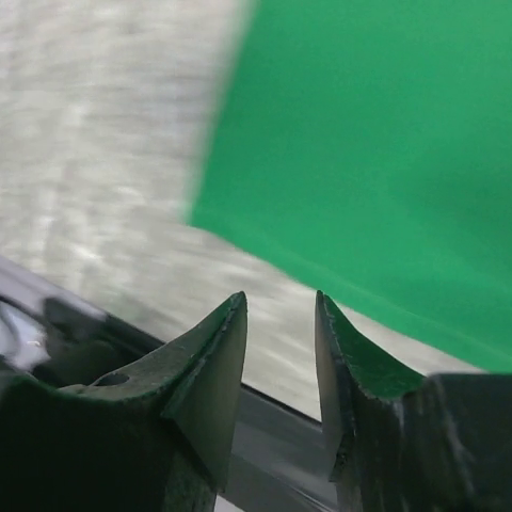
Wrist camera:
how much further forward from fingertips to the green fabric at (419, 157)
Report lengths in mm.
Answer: 106 mm.
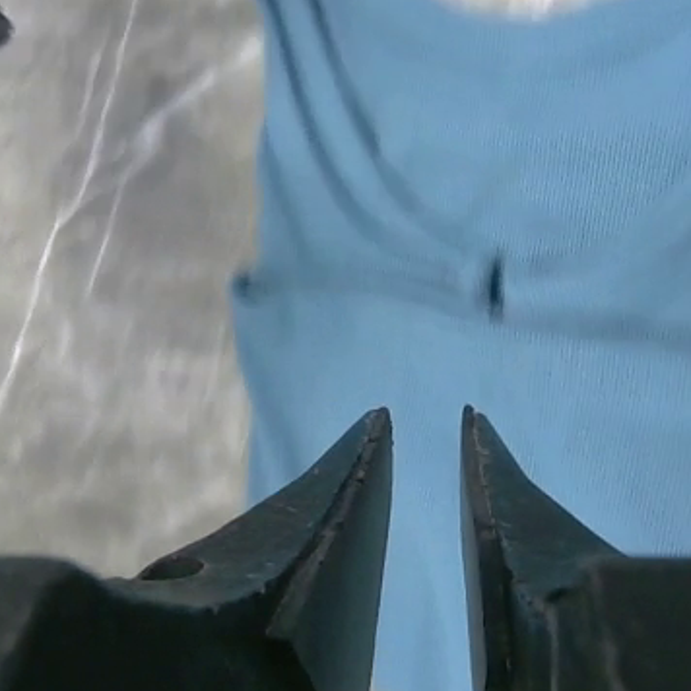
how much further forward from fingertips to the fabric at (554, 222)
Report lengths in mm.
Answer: 121 mm.
